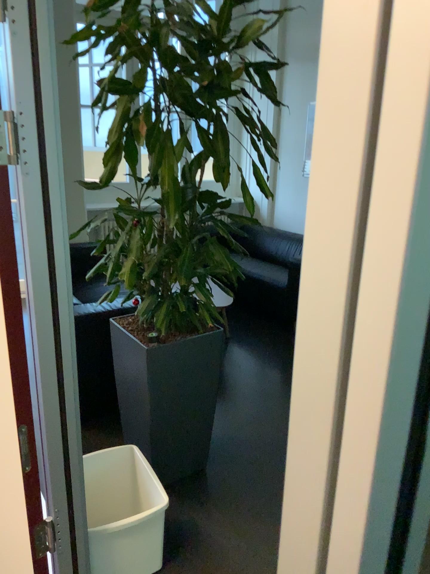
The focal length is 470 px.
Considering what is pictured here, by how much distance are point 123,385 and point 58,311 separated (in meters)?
1.08

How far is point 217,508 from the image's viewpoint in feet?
6.82

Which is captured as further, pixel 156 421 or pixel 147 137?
pixel 156 421

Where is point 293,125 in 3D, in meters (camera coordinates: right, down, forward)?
(0.83, -1.63, 4.98)

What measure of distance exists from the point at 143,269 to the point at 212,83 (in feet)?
2.63

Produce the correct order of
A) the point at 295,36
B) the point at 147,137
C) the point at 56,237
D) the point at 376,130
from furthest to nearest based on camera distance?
the point at 295,36 > the point at 147,137 > the point at 56,237 > the point at 376,130

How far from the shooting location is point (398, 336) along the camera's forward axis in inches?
12.8

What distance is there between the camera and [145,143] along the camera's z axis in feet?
5.60

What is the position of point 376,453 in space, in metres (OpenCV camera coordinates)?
(0.12, 0.13, 0.35)

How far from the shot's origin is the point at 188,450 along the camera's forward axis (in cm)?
226

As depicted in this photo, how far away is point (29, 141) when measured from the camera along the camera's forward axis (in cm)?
110

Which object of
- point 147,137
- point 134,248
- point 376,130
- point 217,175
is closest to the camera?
point 376,130

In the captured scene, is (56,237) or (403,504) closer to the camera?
(403,504)

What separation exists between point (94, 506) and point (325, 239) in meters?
1.87

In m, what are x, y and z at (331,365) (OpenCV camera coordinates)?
(0.09, 0.07, 0.37)

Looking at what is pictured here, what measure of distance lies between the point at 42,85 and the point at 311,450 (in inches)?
39.9

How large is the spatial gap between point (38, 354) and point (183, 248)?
840 millimetres

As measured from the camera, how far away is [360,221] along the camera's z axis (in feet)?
1.09

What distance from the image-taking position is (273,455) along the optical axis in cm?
240

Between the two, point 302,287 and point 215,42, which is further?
point 215,42

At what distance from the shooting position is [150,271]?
2055 millimetres

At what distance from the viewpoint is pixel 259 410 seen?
2.81 meters

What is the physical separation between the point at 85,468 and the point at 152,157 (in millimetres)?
1353
